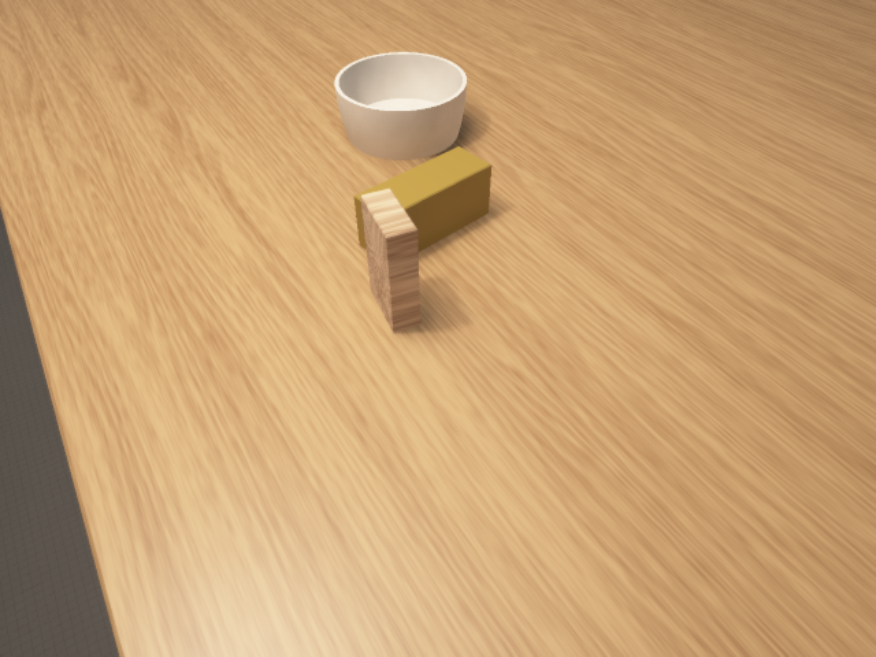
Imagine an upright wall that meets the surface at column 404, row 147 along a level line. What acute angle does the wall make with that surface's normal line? Approx. 79 deg.
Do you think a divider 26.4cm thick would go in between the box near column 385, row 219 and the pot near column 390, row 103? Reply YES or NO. NO.
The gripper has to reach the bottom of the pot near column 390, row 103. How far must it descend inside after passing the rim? Approx. 3.6cm.
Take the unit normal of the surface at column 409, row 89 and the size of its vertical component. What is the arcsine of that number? Approx. 10 deg.
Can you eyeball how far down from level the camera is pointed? Approx. 46 deg.
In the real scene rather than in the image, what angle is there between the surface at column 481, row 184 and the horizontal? Approx. 90 deg.
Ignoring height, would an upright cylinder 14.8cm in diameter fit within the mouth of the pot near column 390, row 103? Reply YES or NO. NO.
